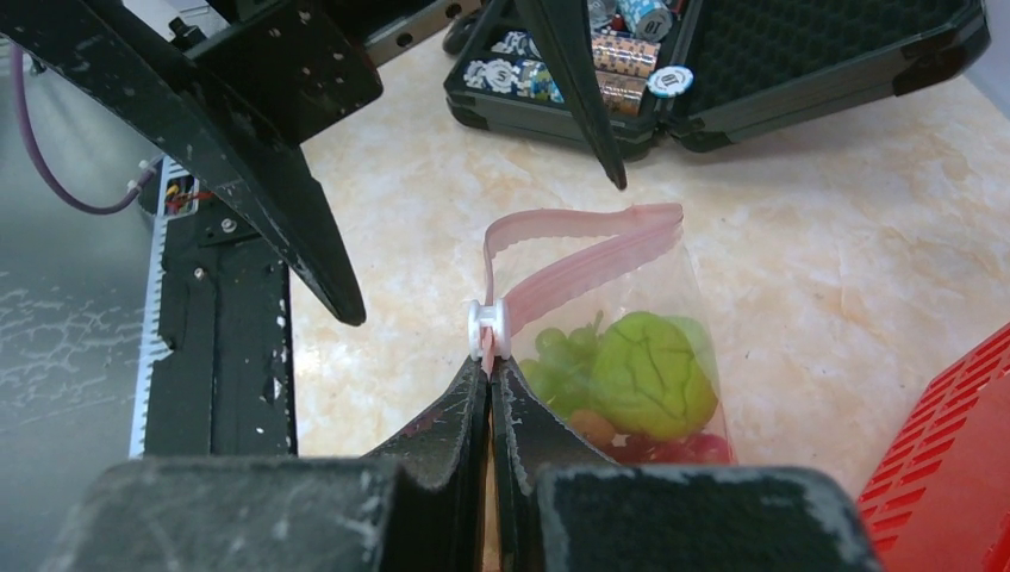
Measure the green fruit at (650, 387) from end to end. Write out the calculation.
Actual size ≈ 6.3 cm
Opposite edges: (616, 322), (677, 438)
Size in the image = sqrt((677 - 616)^2 + (438 - 322)^2) = 131 px
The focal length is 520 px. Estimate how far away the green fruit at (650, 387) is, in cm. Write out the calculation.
Distance = focal length * actual size / size in the image = 520 * 6.3 / 131 = 25.0 cm
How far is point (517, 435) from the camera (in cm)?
8.6
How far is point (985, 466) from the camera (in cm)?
21.3
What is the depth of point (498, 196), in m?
0.500
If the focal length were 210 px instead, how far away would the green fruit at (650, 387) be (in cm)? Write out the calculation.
Distance = focal length * actual size / size in the image = 210 * 6.3 / 131 = 10.1 cm
